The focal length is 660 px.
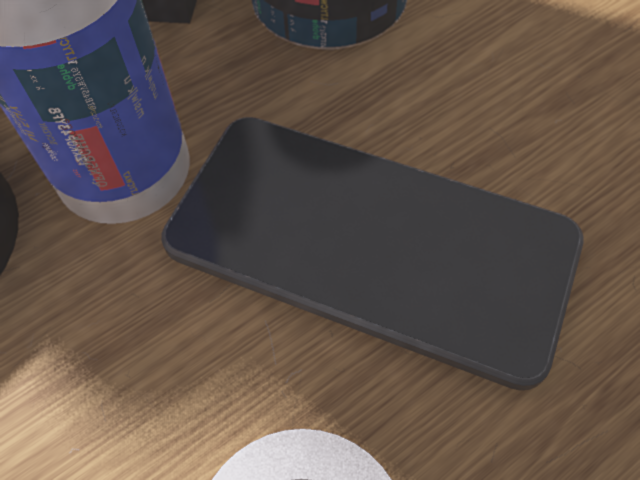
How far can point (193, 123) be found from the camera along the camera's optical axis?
0.281 metres

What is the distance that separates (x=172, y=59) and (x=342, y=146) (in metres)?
0.096

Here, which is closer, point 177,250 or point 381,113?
point 177,250

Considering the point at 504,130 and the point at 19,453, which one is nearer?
the point at 19,453

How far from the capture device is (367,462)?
0.625ft

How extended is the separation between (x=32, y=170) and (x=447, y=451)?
195 mm

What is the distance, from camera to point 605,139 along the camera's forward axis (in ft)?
0.890

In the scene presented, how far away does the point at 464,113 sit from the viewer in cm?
28.0

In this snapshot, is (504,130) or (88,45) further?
(504,130)

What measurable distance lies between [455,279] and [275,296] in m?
0.064

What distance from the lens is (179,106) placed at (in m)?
0.286

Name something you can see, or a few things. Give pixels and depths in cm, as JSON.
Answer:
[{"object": "phone", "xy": [382, 249], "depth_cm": 23.8}]

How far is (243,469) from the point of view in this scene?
190 millimetres

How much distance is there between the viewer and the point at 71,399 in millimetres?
222

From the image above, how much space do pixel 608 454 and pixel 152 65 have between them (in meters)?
0.192

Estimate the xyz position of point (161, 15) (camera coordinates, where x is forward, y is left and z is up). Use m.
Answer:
(0.309, 0.074, 0.105)

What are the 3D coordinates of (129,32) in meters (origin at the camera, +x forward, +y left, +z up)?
(0.197, 0.057, 0.062)

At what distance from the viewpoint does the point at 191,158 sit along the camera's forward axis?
0.272 meters
